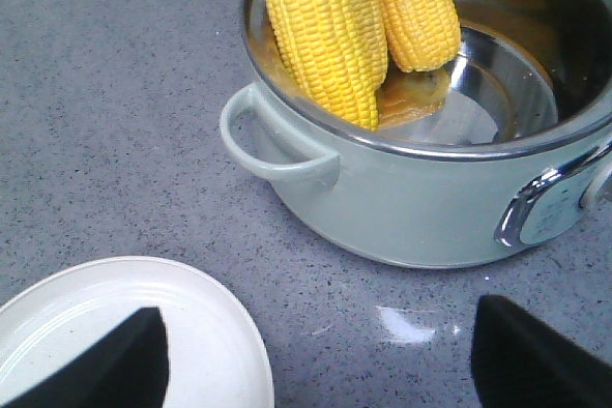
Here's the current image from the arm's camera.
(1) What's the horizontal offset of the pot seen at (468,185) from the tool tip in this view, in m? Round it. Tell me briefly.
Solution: 0.08 m to the right, approximately.
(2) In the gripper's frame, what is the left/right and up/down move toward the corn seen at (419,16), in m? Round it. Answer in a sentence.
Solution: You'd move 0.07 m to the right and 0.06 m up.
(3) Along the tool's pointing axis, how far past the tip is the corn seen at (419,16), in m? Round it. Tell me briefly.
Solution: 0.26 m.
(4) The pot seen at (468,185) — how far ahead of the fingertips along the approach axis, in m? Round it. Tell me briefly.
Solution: Looks like 0.14 m.
